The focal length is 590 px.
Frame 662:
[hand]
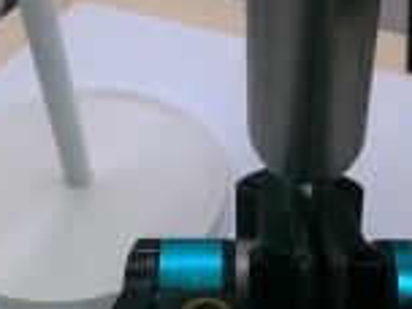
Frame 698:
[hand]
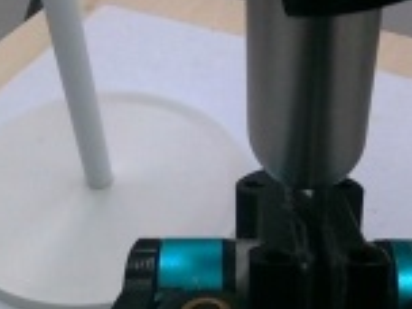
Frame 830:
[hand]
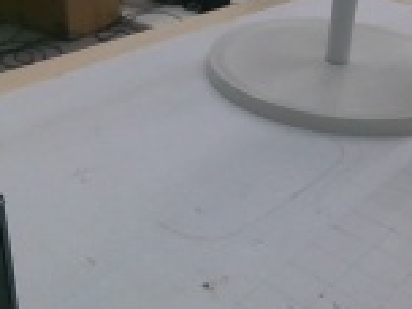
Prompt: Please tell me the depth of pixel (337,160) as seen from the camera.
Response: 37 centimetres

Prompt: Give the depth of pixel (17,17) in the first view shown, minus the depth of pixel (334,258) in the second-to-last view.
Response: 55 centimetres

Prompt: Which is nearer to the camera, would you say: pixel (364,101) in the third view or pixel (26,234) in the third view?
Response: pixel (26,234) in the third view

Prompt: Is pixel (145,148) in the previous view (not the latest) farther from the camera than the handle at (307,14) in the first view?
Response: yes

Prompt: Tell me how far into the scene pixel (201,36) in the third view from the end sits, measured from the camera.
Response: 58 centimetres

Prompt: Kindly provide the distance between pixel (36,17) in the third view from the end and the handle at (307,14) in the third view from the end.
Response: 27 centimetres

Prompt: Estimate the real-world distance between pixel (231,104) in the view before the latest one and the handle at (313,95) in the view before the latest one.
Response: 41 centimetres

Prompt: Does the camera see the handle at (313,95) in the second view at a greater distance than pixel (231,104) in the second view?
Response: no

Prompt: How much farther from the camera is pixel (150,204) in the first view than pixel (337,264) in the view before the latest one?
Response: 32 centimetres

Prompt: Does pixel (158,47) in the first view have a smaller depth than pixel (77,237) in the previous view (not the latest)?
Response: no

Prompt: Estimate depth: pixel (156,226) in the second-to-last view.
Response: 39 centimetres

